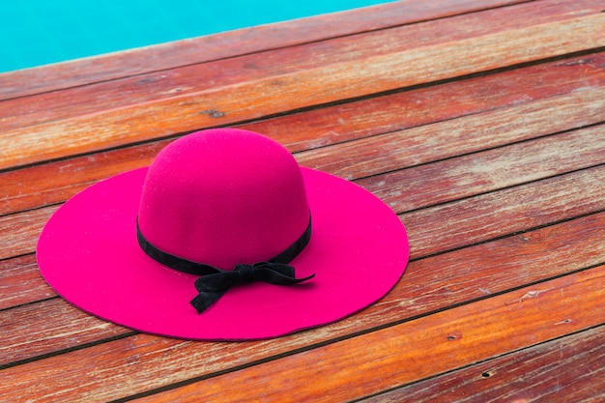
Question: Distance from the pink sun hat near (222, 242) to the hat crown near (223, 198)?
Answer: 0.05m.

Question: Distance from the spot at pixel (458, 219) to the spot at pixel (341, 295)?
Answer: 0.24m.

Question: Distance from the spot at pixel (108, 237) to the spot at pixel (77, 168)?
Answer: 0.27m.

